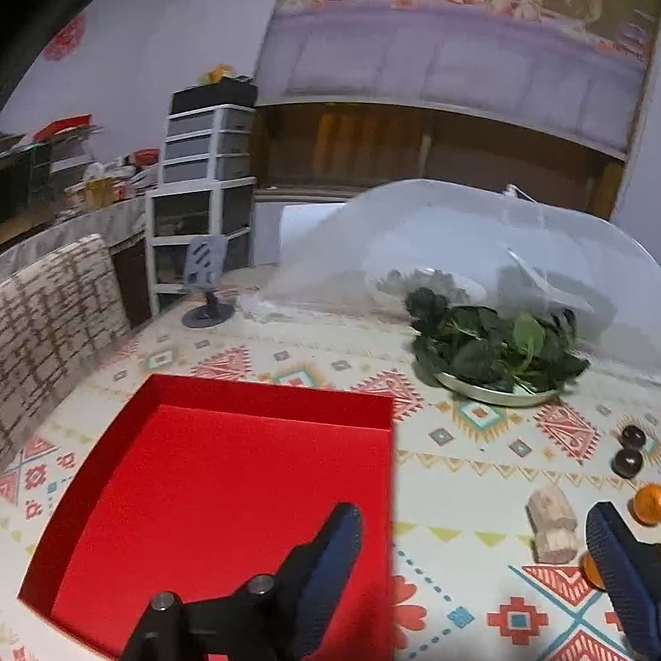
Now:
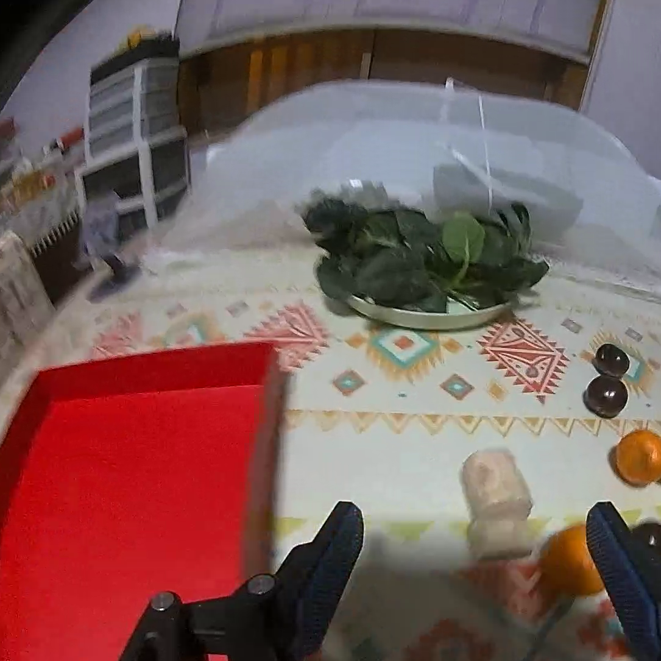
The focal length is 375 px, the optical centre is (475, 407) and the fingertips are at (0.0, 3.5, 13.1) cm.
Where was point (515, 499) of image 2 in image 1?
[568, 519]
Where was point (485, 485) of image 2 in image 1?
[548, 508]
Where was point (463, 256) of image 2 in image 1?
[528, 350]
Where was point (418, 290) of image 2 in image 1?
[494, 374]
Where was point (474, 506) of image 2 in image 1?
[537, 524]
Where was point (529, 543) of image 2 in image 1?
[574, 551]
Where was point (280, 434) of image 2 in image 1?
[393, 467]
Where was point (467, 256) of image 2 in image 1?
[531, 351]
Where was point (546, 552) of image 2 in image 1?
[583, 561]
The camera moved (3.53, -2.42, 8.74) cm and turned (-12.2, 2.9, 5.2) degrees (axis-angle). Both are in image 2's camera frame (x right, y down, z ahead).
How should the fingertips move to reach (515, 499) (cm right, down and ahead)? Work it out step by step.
In image 1: (568, 519)
Lens distortion: small
With the camera's turn undone = (568, 519) rotated by (12.2, -2.9, -5.2) degrees = (551, 428)
Parallax in y = 428 − 499 = -71 px
Pixels from centre = 428 − 407 = 21 px
Depth = (focal length × move down − pixels from centre × move ahead) ÷ parallax = (375 × (-2.42) − 21 × 8.74) ÷ (-71) = (-907.5 − 183.54) ÷ (-71) = -1091.04 ÷ (-71) = 15.4 cm
Right of the camera = (x − centre x) × depth ÷ focal length = (515 − 475) × 15.4 ÷ 375 = 1.6 cm
Down from the camera = (y − centre y) × depth ÷ focal length = (499 − 407) × 15.4 ÷ 375 = 3.8 cm
Offset = (right, down, depth) − fingertips = (1.6, 3.8, 15.4) − (0.0, 3.5, 13.1) = (1.6, 0.3, 2.3) cm
If I closed now, would that point be between the fingertips? no
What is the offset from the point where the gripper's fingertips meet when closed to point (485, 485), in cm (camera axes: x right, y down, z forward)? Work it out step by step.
In image 1: (548, 508)
Lens distortion: small
With the camera's turn undone = (548, 508) rotated by (12.2, -2.9, -5.2) degrees = (531, 420)
Parallax in y = 420 − 485 = -65 px
Pixels from centre = 420 − 407 = 13 px
Depth = (focal length × move down − pixels from centre × move ahead) ÷ parallax = (375 × (-2.42) − 13 × 8.74) ÷ (-65) = (-907.5 − 113.62) ÷ (-65) = -1021.12 ÷ (-65) = 15.7 cm
Right of the camera = (x − centre x) × depth ÷ focal length = (485 − 475) × 15.7 ÷ 375 = 0.4 cm
Down from the camera = (y − centre y) × depth ÷ focal length = (485 − 407) × 15.7 ÷ 375 = 3.3 cm
Offset = (right, down, depth) − fingertips = (0.4, 3.3, 15.7) − (0.0, 3.5, 13.1) = (0.4, -0.2, 2.6) cm
If I closed now, would that point be between the fingertips? no
